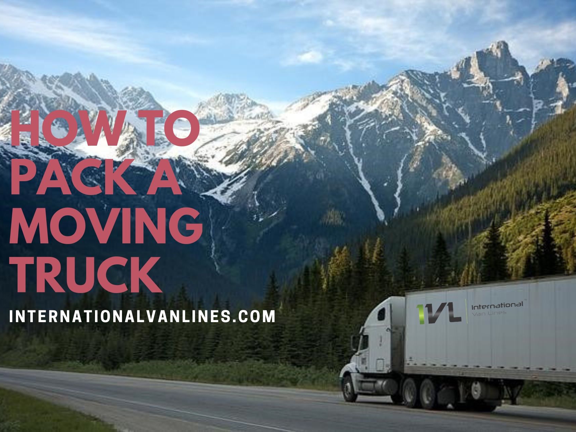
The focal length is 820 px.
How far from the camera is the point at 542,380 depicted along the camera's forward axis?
2668 cm

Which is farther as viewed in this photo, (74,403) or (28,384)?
(28,384)

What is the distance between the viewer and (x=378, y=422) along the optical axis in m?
25.6

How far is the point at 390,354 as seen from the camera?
116 ft

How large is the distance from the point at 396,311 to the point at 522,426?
507 inches

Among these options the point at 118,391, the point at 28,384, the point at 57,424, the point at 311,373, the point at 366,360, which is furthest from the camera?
the point at 311,373

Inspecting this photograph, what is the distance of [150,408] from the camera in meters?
31.8

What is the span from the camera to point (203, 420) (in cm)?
2616

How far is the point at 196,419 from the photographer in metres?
26.6

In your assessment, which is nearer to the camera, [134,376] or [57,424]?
[57,424]

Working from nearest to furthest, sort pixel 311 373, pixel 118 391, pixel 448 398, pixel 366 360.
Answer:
pixel 448 398 < pixel 366 360 < pixel 118 391 < pixel 311 373

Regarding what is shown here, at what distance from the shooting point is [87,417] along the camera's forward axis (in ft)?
90.9

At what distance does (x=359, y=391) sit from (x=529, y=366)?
11.3 m

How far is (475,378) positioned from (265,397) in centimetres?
1148

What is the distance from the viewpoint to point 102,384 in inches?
2143

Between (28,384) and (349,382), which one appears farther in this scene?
(28,384)

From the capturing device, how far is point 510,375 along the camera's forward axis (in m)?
28.1

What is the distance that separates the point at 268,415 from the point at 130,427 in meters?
4.84

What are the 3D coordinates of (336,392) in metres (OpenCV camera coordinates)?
(2.85, 10.29, 48.13)

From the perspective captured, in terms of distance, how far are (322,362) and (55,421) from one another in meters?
53.9

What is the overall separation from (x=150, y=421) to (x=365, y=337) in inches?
547

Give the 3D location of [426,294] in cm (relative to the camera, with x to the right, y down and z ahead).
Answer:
(557, 319, 3331)

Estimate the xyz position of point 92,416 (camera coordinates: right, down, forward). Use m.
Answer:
(-6.80, 6.95, 28.52)
